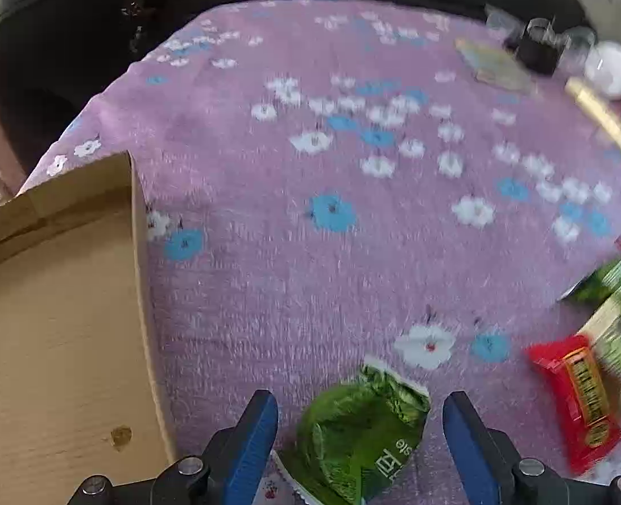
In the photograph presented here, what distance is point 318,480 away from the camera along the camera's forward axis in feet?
0.330

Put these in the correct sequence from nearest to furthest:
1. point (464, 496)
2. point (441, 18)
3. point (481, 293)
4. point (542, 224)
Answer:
point (464, 496) → point (481, 293) → point (542, 224) → point (441, 18)

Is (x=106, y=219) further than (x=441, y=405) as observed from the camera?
Yes

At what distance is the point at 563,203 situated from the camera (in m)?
0.200

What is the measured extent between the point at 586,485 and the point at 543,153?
0.857 feet

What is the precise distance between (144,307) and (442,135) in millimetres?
222

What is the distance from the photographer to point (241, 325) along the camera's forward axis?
154 millimetres

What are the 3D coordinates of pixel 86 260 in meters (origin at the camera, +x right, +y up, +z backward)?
(-0.131, 0.001, -0.174)

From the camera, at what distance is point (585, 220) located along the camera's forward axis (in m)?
0.192

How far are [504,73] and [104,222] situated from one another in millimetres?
412

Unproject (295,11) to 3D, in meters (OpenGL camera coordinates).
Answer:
(-0.035, 0.361, -0.432)

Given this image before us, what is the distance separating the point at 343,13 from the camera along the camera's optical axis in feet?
1.410

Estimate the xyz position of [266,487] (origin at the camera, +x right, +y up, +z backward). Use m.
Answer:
(-0.020, -0.089, -0.113)

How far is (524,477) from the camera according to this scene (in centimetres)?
5.7

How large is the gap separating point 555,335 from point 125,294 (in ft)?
0.736

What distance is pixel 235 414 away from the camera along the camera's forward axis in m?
0.131

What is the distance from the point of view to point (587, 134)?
0.868 ft

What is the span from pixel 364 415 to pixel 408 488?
0.137ft

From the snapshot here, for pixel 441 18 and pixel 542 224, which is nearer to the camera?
pixel 542 224

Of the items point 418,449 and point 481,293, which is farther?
point 481,293

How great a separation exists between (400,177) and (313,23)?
32.9 centimetres

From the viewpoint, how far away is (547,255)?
174mm

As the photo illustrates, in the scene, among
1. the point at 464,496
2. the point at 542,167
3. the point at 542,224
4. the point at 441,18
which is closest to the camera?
the point at 464,496
